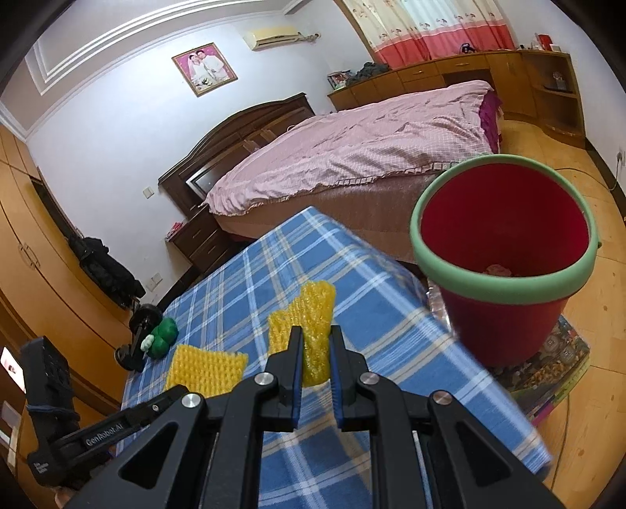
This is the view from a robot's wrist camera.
In this image, the depth of the spot at (148, 212) is roughly 5.8 ft.
From the look of it, the spot at (396, 132) is 2.6 ft from the camera.
The estimated depth of the spot at (348, 472) from the camera is 0.4 ft.
Seen from the camera, the spot at (199, 368) lies at a depth of 0.6 ft.
From the viewpoint of this photo, the spot at (197, 190) is 6.2 ft away.
The depth of the spot at (197, 194) is 6.3 ft.
